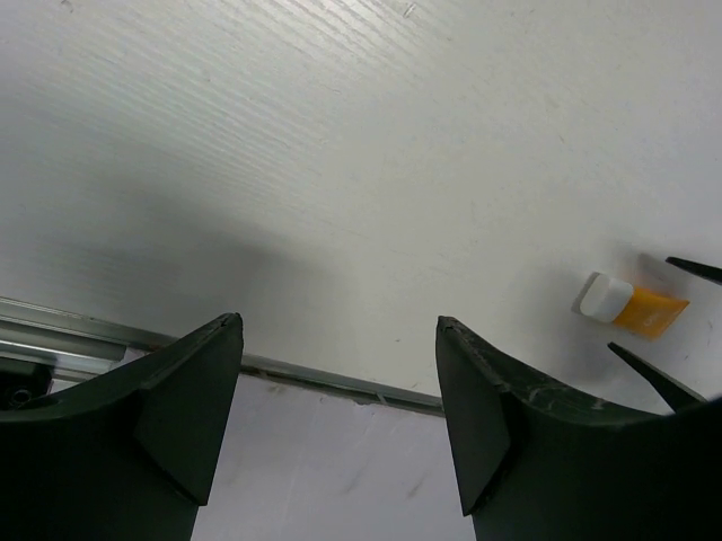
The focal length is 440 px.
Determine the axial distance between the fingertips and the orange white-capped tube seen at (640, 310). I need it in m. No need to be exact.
0.11 m
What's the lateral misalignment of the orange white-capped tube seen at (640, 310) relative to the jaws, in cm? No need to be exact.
23 cm right
